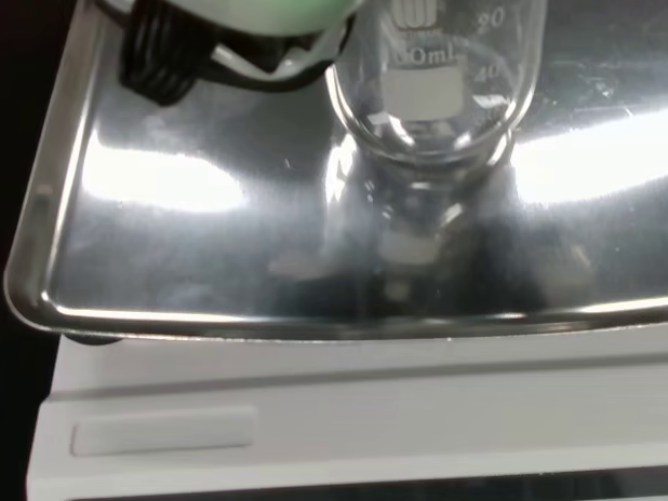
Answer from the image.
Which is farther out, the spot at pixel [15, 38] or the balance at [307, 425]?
the spot at pixel [15, 38]
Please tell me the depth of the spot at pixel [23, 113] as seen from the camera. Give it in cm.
18.3 centimetres
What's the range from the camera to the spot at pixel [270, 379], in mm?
149 millimetres
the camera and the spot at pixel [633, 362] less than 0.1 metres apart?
no
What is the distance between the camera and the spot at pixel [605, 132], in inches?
6.5 inches
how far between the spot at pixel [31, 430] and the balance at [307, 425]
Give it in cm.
6.2 centimetres
